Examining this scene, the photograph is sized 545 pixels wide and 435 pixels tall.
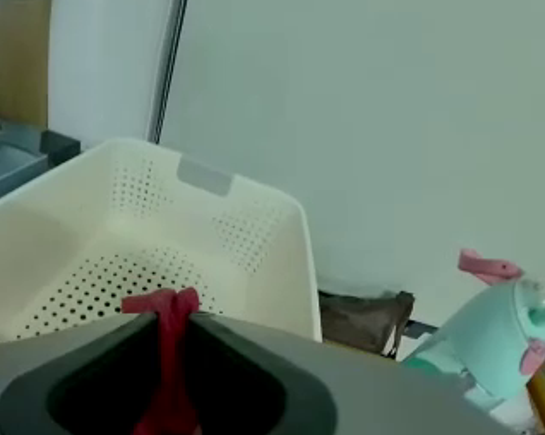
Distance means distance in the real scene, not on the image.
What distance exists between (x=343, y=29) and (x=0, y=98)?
1.981 feet

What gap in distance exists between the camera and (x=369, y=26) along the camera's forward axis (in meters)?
0.397

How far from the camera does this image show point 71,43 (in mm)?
216

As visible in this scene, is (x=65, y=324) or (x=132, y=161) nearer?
(x=65, y=324)

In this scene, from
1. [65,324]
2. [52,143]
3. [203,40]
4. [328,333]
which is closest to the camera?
[65,324]

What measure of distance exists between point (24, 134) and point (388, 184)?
0.653 m

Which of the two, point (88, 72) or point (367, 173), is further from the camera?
point (367, 173)

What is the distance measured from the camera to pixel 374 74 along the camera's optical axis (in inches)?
17.39

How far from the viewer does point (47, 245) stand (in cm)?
19.1

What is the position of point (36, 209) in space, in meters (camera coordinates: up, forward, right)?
(0.001, 0.161, -0.199)

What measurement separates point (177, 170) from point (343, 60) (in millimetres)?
355

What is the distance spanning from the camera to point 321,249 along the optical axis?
2.100 ft

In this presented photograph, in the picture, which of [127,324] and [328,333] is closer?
[127,324]

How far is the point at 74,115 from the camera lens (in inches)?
10.65

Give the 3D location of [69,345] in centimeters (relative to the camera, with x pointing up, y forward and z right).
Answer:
(-4.3, 6.0, -5.8)

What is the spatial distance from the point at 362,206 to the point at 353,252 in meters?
0.123

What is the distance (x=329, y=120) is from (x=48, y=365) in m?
0.519

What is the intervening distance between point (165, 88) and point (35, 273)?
0.412 m

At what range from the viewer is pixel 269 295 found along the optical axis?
0.943ft

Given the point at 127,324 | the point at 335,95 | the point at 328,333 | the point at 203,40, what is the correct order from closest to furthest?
the point at 127,324 → the point at 203,40 → the point at 335,95 → the point at 328,333

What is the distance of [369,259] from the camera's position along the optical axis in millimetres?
657

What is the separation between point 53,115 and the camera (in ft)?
0.869

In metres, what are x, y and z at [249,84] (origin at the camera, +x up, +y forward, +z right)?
(0.244, 0.446, -0.031)
